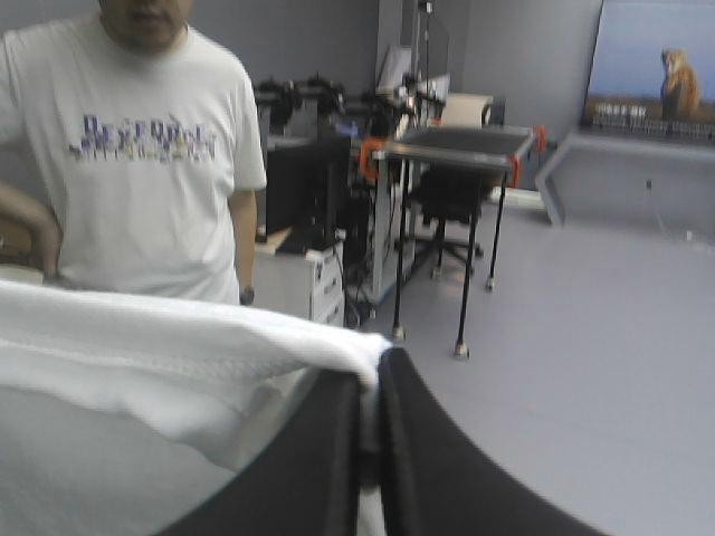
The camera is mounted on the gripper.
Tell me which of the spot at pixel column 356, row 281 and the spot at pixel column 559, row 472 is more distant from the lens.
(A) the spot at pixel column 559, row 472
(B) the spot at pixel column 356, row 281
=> B
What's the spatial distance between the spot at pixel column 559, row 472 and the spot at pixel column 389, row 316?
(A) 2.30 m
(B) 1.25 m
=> B
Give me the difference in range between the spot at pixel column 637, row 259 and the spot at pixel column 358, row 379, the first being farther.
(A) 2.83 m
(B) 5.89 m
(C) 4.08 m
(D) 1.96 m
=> C
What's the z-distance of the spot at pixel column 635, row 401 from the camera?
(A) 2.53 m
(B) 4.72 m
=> A
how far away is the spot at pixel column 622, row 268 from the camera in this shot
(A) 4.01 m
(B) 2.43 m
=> A
